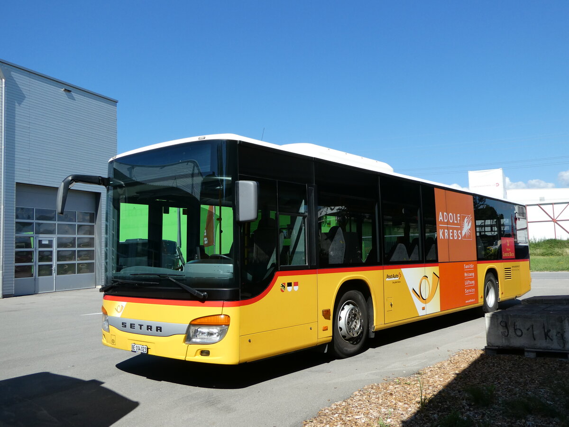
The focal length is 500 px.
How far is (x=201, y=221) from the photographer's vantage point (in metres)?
5.83

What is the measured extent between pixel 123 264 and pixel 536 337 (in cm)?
557

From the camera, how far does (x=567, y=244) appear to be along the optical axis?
5509 centimetres

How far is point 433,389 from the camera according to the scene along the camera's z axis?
544cm

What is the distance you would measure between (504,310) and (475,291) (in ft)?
14.6

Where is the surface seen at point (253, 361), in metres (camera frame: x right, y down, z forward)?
(-0.37, 1.76, 5.94)

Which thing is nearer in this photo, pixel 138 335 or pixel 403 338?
pixel 138 335

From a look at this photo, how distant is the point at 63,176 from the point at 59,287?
16.8 ft

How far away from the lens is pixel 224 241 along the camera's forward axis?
5.71 metres

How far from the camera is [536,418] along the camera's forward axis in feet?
14.4

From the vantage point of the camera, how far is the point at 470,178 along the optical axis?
2133 inches

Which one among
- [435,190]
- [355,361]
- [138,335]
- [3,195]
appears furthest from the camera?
[3,195]

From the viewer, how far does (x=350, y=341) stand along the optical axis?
7.73 meters

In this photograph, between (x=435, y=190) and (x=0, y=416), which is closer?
(x=0, y=416)

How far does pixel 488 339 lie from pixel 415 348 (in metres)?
1.47

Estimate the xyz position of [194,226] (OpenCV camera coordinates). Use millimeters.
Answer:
(-1062, 148, 5859)

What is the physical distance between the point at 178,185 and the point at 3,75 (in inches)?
737

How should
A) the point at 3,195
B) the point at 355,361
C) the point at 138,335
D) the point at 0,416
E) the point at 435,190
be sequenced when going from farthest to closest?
the point at 3,195 → the point at 435,190 → the point at 355,361 → the point at 138,335 → the point at 0,416

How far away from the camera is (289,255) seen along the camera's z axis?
657 centimetres

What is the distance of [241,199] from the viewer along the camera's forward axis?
18.4ft

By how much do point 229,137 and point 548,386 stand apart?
4.45 m

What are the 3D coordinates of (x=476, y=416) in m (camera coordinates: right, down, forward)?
(1.73, 1.83, 4.50)

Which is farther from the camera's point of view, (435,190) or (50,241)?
(50,241)
